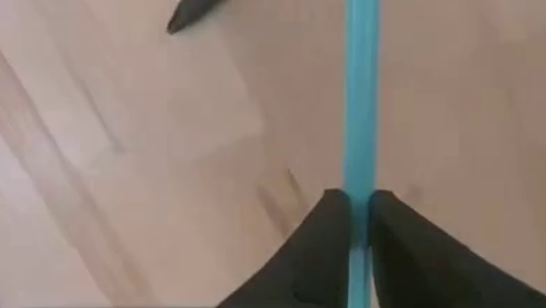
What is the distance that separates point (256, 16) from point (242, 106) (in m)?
0.037

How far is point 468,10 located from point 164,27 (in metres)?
0.116

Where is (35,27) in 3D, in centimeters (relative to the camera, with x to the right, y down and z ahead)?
(-9.7, -5.3, 19.7)

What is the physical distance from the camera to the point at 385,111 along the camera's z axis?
0.576 ft

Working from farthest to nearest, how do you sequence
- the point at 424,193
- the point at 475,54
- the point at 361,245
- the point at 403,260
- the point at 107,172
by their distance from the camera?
the point at 107,172
the point at 424,193
the point at 475,54
the point at 361,245
the point at 403,260

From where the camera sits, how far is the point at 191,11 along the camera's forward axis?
173 millimetres

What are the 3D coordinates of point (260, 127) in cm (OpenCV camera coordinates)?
(-0.5, -1.1, 19.1)

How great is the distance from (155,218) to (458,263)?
17.5 centimetres

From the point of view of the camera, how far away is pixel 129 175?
0.704 ft

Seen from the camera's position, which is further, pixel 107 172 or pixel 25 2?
pixel 107 172

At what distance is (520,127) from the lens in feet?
0.543

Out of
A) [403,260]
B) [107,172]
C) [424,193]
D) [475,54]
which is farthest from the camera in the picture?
[107,172]

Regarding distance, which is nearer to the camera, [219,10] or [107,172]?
[219,10]

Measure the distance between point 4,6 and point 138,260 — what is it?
0.415ft

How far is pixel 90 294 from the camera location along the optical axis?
0.248 meters

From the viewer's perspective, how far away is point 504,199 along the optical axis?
0.177 metres

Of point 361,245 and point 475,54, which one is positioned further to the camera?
point 475,54

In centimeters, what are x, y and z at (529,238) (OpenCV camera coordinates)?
(10.7, 3.5, 18.1)

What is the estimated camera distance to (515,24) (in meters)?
0.153

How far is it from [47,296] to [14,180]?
67 mm

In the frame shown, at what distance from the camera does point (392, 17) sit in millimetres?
162

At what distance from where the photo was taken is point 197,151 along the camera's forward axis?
7.95 inches

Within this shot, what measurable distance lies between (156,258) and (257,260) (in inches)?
1.99
